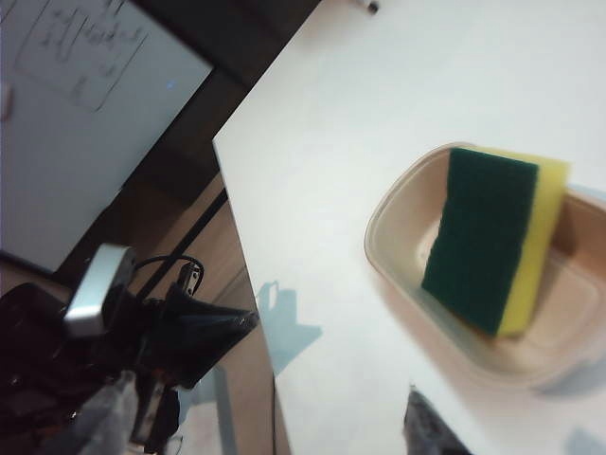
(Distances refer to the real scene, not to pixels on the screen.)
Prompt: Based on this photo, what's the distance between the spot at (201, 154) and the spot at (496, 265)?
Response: 66.0 inches

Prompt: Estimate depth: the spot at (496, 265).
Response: 9.8 inches

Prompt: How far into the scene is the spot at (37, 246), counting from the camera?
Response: 68.3 inches

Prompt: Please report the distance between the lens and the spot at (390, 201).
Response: 14.2 inches

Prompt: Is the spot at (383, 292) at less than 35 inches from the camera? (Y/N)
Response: Y

